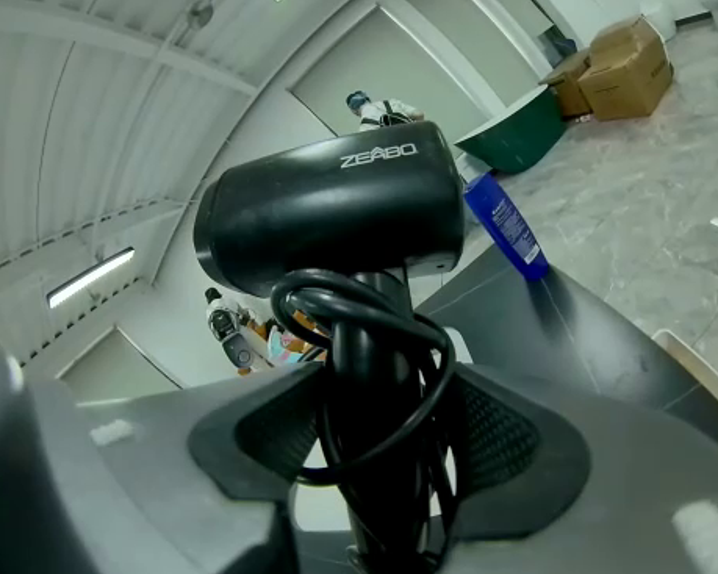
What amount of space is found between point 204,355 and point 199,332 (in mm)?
455

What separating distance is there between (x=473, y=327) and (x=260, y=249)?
38.2 cm

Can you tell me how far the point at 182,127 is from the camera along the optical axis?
1955 millimetres

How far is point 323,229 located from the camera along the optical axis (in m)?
0.09

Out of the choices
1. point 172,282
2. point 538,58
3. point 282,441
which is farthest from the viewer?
point 172,282

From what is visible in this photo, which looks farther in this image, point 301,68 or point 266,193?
point 301,68

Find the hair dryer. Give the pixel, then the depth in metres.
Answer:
[330, 221], 0.093 metres

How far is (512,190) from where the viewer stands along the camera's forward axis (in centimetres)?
198.8

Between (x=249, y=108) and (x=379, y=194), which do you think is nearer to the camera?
(x=379, y=194)

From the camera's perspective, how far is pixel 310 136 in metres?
2.65

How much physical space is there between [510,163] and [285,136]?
109.72 inches

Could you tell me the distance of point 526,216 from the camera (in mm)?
1576

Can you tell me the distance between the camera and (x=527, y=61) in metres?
1.79

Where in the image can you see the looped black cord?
(373,313)

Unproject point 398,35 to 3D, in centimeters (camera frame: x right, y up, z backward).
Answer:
(42.5, 312.1, -194.1)

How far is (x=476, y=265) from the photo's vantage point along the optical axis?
48.2 centimetres

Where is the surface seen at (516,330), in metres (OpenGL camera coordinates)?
(0.228, -0.071, -0.306)

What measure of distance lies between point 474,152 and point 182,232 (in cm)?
439.9

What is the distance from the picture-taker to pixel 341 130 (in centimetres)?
262.5
